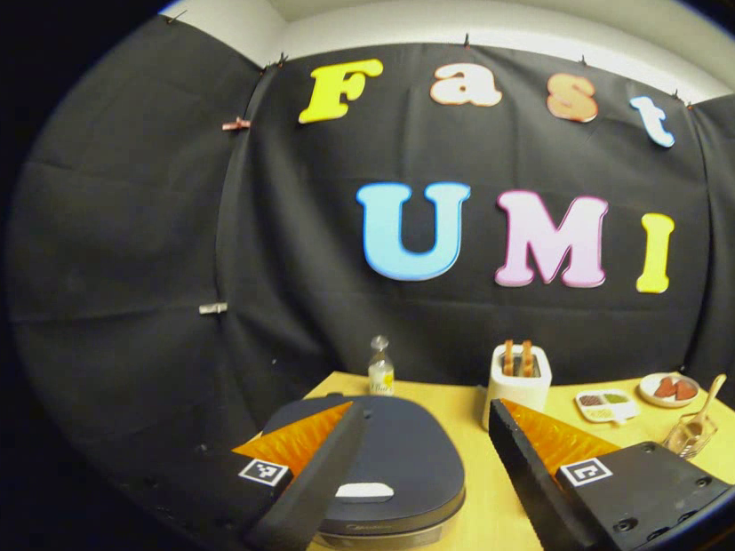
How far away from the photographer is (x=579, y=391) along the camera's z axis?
54.7cm

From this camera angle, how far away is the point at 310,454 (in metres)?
0.09

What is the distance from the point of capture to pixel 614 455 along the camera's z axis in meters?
0.05

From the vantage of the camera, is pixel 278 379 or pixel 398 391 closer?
pixel 398 391

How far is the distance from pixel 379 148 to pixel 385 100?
22.2 cm

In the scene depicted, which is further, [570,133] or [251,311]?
[251,311]

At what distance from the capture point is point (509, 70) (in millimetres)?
625

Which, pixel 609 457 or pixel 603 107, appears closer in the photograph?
pixel 609 457

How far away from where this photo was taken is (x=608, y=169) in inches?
21.09

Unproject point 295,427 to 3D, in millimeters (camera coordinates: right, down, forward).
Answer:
(-40, 84, 119)

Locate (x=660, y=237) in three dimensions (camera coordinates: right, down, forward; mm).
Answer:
(795, -127, 461)

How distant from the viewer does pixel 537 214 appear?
67.5 centimetres

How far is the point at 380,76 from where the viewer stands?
0.80m

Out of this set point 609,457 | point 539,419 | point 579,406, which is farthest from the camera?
point 579,406

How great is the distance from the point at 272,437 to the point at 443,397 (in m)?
0.67

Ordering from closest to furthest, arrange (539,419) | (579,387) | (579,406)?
(539,419) < (579,406) < (579,387)

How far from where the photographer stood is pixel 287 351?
931mm

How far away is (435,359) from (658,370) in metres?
0.74

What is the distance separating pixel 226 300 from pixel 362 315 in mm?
507

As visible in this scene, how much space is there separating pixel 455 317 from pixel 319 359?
47.4 centimetres

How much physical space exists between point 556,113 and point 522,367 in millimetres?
822

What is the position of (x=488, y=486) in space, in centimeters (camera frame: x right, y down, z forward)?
(17.3, 40.3, 31.5)

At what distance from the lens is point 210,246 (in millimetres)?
896
